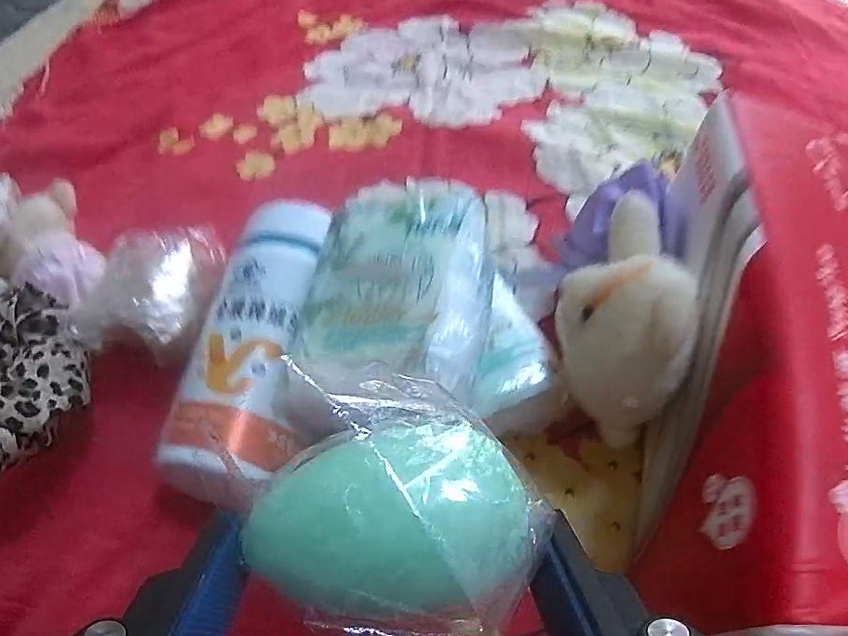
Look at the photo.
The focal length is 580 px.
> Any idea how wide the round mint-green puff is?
35 mm.
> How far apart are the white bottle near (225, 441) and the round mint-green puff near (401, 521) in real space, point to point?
86 mm.
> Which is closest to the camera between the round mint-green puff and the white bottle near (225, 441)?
The round mint-green puff.
